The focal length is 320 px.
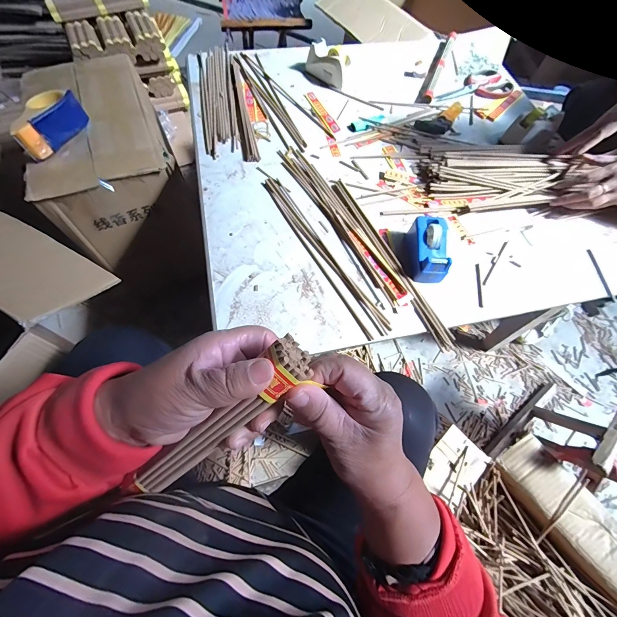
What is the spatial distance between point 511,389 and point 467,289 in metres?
0.553

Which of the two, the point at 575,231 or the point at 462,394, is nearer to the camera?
the point at 575,231

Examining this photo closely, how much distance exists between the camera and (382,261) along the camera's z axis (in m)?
0.525

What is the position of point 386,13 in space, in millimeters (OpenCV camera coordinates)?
(229, -863, 922)

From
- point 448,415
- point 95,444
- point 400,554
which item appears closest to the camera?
point 95,444

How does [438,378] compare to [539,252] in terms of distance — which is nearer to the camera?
[539,252]

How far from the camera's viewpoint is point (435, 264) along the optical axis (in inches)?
18.96

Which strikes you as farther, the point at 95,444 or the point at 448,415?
the point at 448,415

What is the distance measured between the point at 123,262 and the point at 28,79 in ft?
1.448

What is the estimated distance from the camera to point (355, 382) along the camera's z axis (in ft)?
0.650

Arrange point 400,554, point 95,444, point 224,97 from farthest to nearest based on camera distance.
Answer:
1. point 224,97
2. point 400,554
3. point 95,444

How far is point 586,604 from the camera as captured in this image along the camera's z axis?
53.9cm

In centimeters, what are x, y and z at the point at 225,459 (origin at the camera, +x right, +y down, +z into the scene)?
(-20.2, 36.7, 76.7)

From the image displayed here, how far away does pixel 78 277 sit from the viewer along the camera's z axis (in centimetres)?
54.1

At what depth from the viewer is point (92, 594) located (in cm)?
16.5

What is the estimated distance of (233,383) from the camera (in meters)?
0.183

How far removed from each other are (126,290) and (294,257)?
625 mm

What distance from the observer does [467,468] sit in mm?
586

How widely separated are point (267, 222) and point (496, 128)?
1.896 feet

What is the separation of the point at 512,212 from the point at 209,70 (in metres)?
0.722

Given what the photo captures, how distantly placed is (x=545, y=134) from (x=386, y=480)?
81.3cm

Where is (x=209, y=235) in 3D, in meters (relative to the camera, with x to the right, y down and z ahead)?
(-0.166, -0.123, 0.531)

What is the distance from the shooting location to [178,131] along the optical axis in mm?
1197
